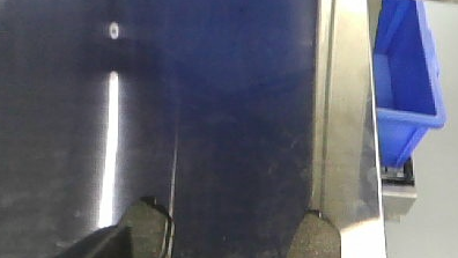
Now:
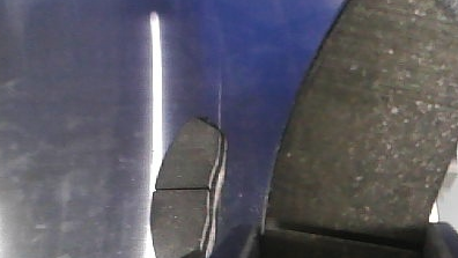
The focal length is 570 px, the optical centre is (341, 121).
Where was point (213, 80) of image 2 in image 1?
[165, 152]
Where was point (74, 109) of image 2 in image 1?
[14, 182]
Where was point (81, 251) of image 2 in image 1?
out of view
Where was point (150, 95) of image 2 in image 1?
[97, 168]
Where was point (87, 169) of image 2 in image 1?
[23, 253]
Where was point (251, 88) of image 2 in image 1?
[205, 163]
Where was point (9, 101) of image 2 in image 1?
out of view
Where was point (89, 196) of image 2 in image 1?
out of view
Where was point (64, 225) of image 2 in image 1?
out of view
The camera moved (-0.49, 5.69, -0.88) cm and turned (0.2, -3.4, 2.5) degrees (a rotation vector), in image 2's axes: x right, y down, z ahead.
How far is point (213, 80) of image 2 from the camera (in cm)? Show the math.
Same point in image 1: (165, 152)
Lens distortion: small
With the camera's turn undone = (165, 152) rotated by (-0.2, 3.4, -2.5) degrees = (203, 160)
Disparity in y = 160 - 80 = 80 px
Pixels from centre = 160 - 121 = 39 px
Depth = (focal length × move down - pixels from centre × move ahead) / disparity = (570 × 5.69 - 39 × (-0.88)) / 80 = (3243.3 - (-34.32)) / 80 = 3277.62 / 80 = 41.0 cm
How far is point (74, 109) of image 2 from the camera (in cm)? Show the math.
Same point in image 1: (14, 182)
Lens distortion: small
With the camera's turn undone = (14, 182) rotated by (-0.2, 3.4, -2.5) degrees = (60, 195)
Disparity in y = 195 - 109 = 86 px
Pixels from centre = 195 - 121 = 74 px
Depth = (focal length × move down - pixels from centre × move ahead) / disparity = (570 × 5.69 - 74 × (-0.88)) / 86 = (3243.3 - (-65.12)) / 86 = 3308.42 / 86 = 38.5 cm
